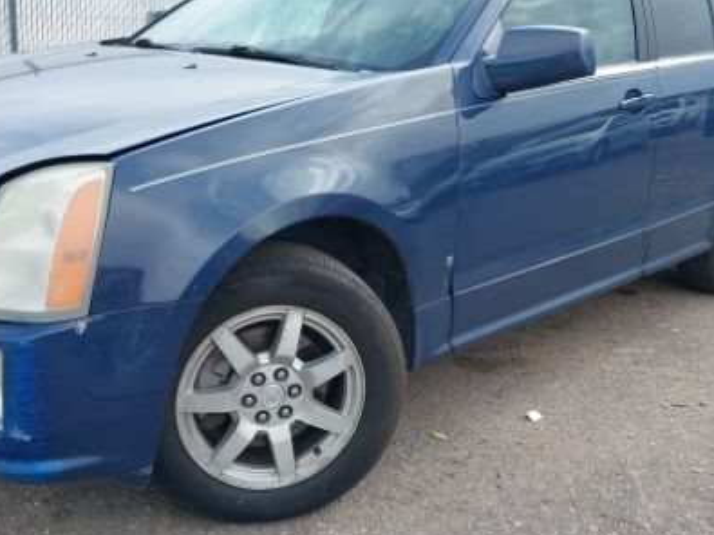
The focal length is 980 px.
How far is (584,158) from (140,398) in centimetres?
196

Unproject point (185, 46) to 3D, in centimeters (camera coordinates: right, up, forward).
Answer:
(-66, 85, 374)

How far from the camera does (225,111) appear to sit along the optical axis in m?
2.60

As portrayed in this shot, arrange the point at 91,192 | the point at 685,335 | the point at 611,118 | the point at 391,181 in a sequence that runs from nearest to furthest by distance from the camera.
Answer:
the point at 91,192 < the point at 391,181 < the point at 611,118 < the point at 685,335

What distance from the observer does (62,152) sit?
2315 millimetres

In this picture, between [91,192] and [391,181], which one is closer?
[91,192]

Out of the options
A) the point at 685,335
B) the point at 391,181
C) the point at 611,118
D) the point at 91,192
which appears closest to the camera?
the point at 91,192

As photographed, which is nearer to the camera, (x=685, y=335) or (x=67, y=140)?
(x=67, y=140)

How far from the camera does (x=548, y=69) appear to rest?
3.12 m

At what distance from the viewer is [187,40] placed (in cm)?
383

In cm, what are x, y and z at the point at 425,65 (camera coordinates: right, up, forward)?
(22, 64, 310)

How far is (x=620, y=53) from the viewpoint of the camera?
3945 mm

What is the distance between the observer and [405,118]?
2.94 metres

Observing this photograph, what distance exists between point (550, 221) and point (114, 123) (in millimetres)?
1689

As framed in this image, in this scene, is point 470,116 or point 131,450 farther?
point 470,116

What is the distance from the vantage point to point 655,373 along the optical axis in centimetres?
410

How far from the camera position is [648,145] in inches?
156

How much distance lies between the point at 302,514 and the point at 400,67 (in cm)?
141

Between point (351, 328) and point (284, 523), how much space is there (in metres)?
0.60

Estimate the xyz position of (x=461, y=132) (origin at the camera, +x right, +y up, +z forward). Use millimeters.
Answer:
(331, 426, 3100)

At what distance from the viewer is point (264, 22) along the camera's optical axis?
12.1 ft

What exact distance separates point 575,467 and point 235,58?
1.79 meters

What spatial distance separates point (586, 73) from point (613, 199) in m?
0.75
